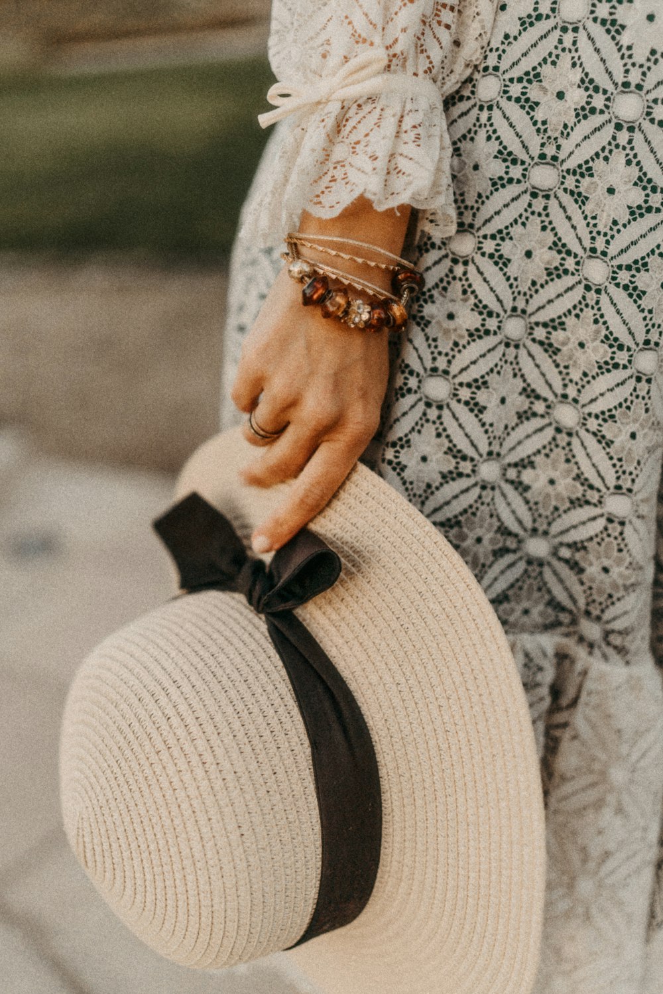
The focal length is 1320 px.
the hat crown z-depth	670 millimetres
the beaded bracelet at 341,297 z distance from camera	680 millimetres
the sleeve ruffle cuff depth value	666 millimetres
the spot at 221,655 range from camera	701 millimetres
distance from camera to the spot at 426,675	689 millimetres
